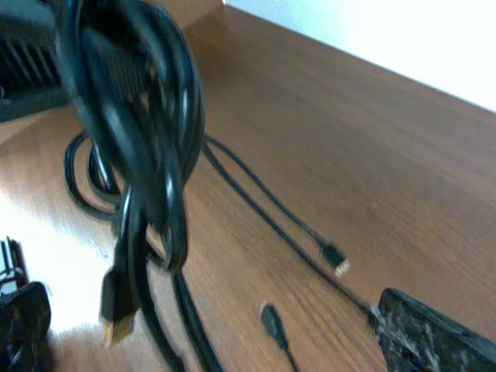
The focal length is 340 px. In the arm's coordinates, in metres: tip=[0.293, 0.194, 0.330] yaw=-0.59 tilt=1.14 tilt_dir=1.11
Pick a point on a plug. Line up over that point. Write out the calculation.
Plug: pixel (119, 306)
Going straight down, the gripper lands: below the picture
Gap right in the picture ≈ -0.039 m
Gap up in the picture ≈ 0.009 m
Picture right, in the arm's axes = (cos(yaw), sin(yaw)) = (cos(-0.59), sin(-0.59)) = (0.831, -0.556)
Picture up, in the arm's axes = (-sin(yaw), cos(yaw)) = (0.556, 0.831)
Move = gap right * picture right + gap up * picture up = -0.039 * (0.831, -0.556) + 0.009 * (0.556, 0.831) = (-0.027, 0.029) m
Goal = tip + move = (0.293, 0.194) + (-0.027, 0.029) = (0.266, 0.223) m
Distance to move = sqrt((-0.027)^2 + 0.029^2) = 0.040 m
Already lined up (within 0.02 m)? 0.040 >= 0.02, so no
